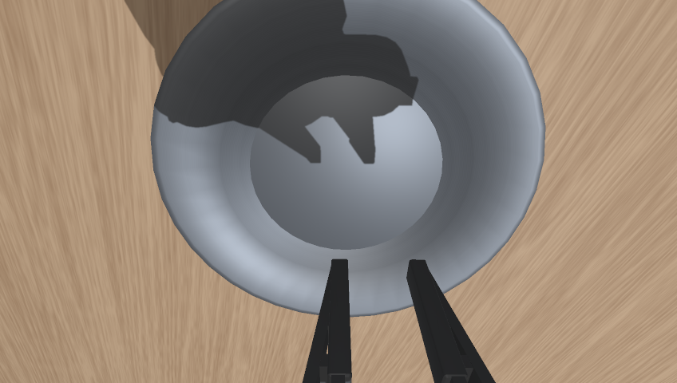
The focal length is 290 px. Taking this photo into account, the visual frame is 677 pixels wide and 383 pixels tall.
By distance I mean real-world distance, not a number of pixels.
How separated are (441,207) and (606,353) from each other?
0.232 m

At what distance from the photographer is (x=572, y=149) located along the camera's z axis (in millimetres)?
161

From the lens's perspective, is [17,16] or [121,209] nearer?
[17,16]

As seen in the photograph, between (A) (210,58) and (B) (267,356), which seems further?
(B) (267,356)

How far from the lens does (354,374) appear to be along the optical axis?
0.273m

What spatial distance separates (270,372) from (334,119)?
24.8 cm

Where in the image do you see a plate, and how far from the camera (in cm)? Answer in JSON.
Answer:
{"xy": [347, 144], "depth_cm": 15.6}

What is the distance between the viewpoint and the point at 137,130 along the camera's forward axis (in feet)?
0.517

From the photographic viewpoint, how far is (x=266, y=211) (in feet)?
0.584

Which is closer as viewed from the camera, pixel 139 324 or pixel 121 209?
pixel 121 209

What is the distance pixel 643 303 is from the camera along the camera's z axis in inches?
8.72

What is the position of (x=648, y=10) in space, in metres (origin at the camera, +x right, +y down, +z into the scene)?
(0.137, -0.080, 0.128)

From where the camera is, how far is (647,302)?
221 mm

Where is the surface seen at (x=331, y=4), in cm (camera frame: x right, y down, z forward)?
(-0.3, -7.3, 11.3)

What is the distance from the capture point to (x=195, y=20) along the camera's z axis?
132mm

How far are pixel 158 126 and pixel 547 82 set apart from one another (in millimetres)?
186

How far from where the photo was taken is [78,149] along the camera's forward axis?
0.536 ft

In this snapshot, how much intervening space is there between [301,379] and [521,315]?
0.204 m
